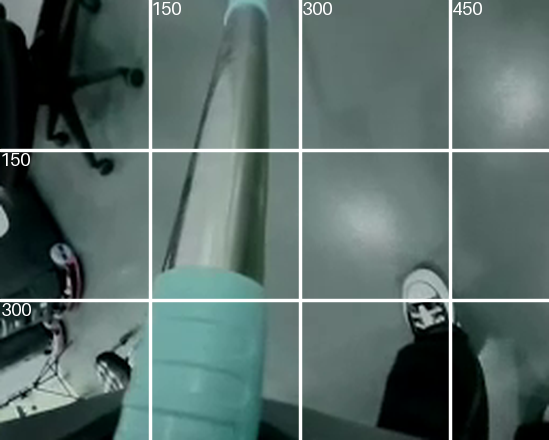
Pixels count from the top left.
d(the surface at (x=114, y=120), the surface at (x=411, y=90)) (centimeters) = 96.6
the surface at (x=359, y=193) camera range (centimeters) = 75.4
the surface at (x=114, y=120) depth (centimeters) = 106.4
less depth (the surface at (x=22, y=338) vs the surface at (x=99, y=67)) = surface at (x=99, y=67)
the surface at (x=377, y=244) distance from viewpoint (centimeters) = 76.7
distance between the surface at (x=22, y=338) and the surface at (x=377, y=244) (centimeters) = 239.4
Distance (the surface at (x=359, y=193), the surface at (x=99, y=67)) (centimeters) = 100.7
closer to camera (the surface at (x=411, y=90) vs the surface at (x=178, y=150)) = surface at (x=411, y=90)
